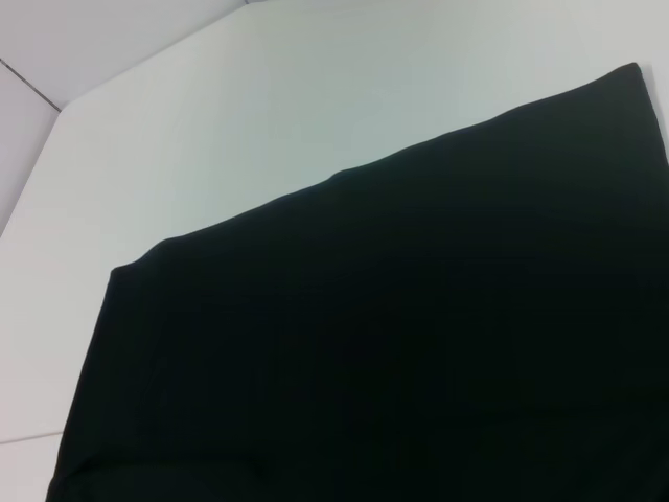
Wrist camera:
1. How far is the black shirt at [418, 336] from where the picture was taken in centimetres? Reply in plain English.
From the viewpoint of this photo, the black shirt at [418, 336] is 42.6 cm away.
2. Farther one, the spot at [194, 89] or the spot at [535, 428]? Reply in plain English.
For the spot at [194, 89] versus the spot at [535, 428], the deeper object is the spot at [194, 89].
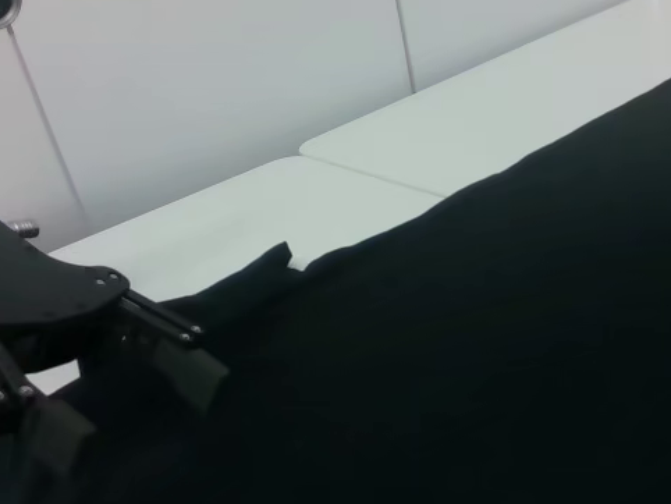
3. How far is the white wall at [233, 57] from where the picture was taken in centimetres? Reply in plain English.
From the viewpoint of this photo, the white wall at [233, 57] is 87.0 cm away.
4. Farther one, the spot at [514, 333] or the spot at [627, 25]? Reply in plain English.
For the spot at [514, 333] versus the spot at [627, 25], the deeper object is the spot at [627, 25].
